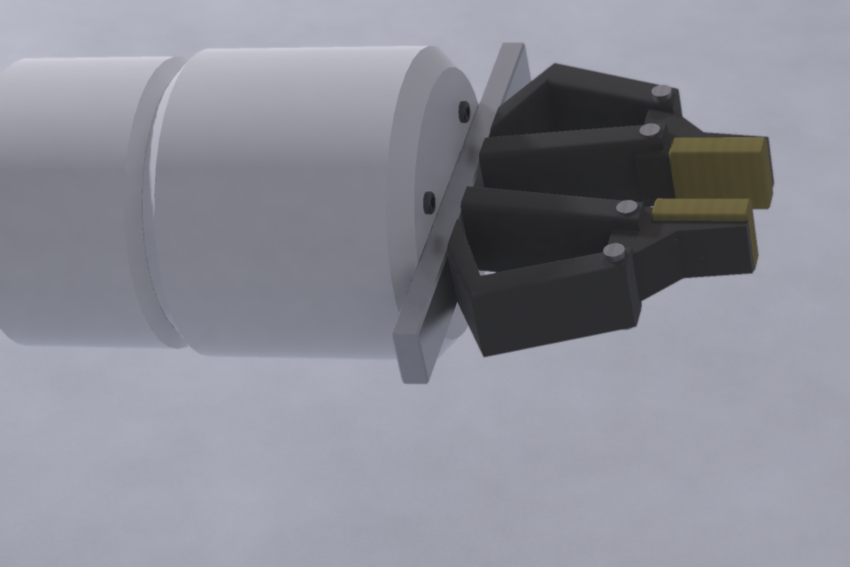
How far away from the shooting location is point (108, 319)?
640 millimetres

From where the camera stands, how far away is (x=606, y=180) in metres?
0.635

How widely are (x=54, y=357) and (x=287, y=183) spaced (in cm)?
28.3

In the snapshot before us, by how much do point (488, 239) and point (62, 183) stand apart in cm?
9.4

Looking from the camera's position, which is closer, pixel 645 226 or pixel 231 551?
pixel 645 226

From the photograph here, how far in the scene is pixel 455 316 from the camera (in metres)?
0.640

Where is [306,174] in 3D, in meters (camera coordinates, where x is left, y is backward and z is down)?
(0.025, -0.611, -0.023)

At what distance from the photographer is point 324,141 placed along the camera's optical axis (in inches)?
24.07

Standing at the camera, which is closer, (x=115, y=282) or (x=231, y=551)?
(x=115, y=282)

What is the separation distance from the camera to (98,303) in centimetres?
63.6

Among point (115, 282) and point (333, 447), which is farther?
point (333, 447)

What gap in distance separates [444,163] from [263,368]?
0.841 feet

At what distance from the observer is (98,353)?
2.888 feet

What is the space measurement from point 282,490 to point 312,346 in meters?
0.199

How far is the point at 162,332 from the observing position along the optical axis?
64.3cm

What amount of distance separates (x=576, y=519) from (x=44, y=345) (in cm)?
21.1

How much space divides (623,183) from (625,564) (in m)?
0.193

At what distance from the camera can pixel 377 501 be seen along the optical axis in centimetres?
82.1

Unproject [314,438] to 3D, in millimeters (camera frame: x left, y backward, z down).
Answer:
(33, -846, 46)

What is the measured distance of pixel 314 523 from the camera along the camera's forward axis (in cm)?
81.3

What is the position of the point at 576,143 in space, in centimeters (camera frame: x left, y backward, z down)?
(-3.4, -63.1, -3.1)
